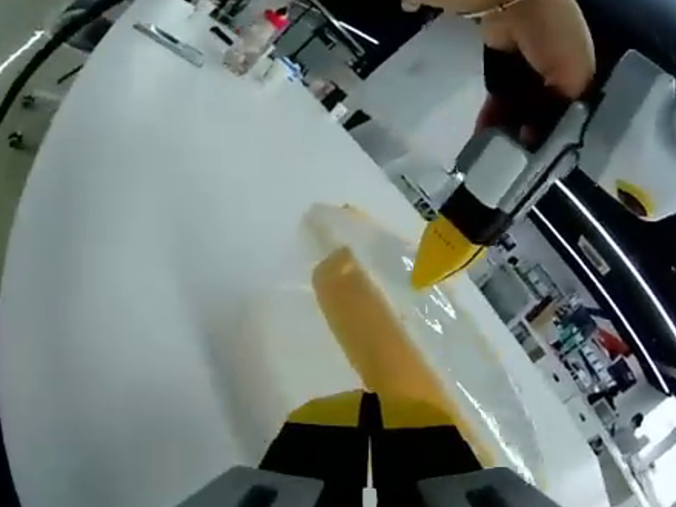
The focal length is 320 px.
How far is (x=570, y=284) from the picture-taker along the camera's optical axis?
4411mm

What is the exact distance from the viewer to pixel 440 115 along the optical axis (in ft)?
9.628

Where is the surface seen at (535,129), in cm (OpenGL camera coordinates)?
(9.3, 6.0, -12.6)

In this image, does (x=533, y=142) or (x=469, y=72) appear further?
(x=469, y=72)

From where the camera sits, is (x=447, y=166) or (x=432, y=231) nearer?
(x=432, y=231)

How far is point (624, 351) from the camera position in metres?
3.592

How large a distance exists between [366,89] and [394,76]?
36.4 centimetres

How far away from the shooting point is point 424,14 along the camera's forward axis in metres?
3.383

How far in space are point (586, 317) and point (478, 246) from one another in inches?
225.17

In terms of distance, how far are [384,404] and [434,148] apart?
3540 mm

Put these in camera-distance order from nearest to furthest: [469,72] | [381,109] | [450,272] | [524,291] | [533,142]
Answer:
[533,142] → [450,272] → [524,291] → [469,72] → [381,109]

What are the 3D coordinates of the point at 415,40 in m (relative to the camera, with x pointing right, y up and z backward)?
(0.858, 2.526, -3.165)

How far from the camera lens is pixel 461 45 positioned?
281.0 centimetres

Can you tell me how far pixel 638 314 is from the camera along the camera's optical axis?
11.129 ft

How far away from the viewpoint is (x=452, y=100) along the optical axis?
2.830m

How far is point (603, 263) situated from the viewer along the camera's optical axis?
3.878m

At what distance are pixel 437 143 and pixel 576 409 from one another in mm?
2895
